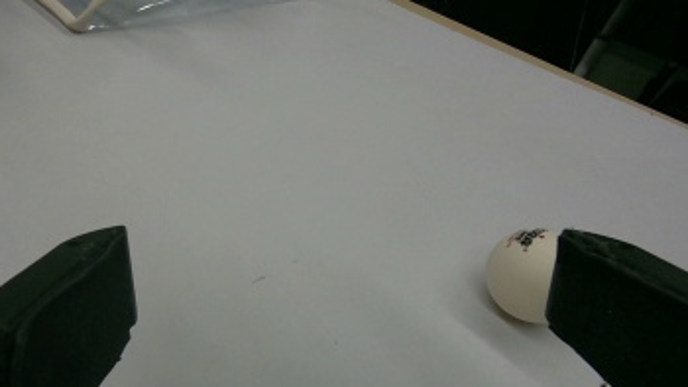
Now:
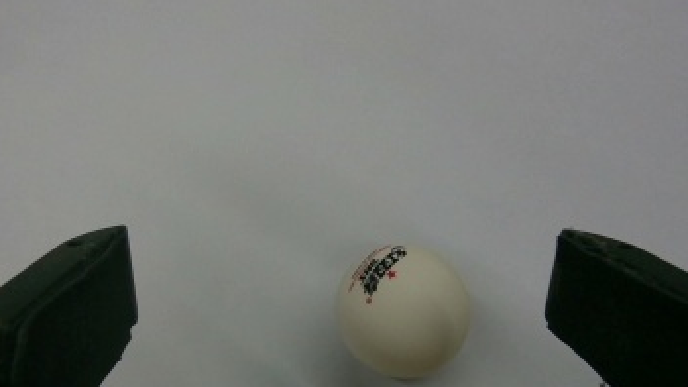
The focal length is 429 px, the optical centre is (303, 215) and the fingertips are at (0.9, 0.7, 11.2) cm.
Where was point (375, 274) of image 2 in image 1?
[529, 236]
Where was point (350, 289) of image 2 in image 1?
[508, 246]
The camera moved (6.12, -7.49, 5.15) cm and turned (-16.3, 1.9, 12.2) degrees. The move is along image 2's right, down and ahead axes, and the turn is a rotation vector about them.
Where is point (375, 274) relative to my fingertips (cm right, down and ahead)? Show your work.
Match in image 1: (529, 236)
Lens distortion: small
With the camera's turn undone = (529, 236) rotated by (16.3, -1.9, -12.2) degrees = (506, 65)
Parallax in y = 65 - 274 = -209 px
Pixels from centre = 65 - 215 = -150 px
Depth = (focal length · move down - pixels from centre · move ahead) / parallax = (429 · (-7.49) - (-150) · 5.15) / (-209) = (-3213.21 - (-772.5)) / (-209) = -2440.71 / (-209) = 11.7 cm
Right of the camera = (x - centre x) · depth / focal length = (375 - 303) · 11.7 / 429 = 2.0 cm
Down from the camera = (y - centre y) · depth / focal length = (274 - 215) · 11.7 / 429 = 1.6 cm
From the fingertips = (right, down, depth) - fingertips = (2.0, 1.6, 11.7) - (0.9, 0.7, 11.2) = (1.1, 0.9, 0.5) cm
Between the fingers? maybe
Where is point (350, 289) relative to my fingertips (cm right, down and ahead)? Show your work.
Match in image 1: (508, 246)
Lens distortion: small
With the camera's turn undone = (508, 246) rotated by (16.3, -1.9, -12.2) degrees = (486, 80)
Parallax in y = 80 - 289 = -209 px
Pixels from centre = 80 - 215 = -135 px
Depth = (focal length · move down - pixels from centre · move ahead) / parallax = (429 · (-7.49) - (-135) · 5.15) / (-209) = (-3213.21 - (-695.25)) / (-209) = -2517.96 / (-209) = 12.0 cm
Right of the camera = (x - centre x) · depth / focal length = (350 - 303) · 12.0 / 429 = 1.3 cm
Down from the camera = (y - centre y) · depth / focal length = (289 - 215) · 12.0 / 429 = 2.1 cm
From the fingertips = (right, down, depth) - fingertips = (1.3, 2.1, 12.0) - (0.9, 0.7, 11.2) = (0.4, 1.4, 0.8) cm
Between the fingers? maybe
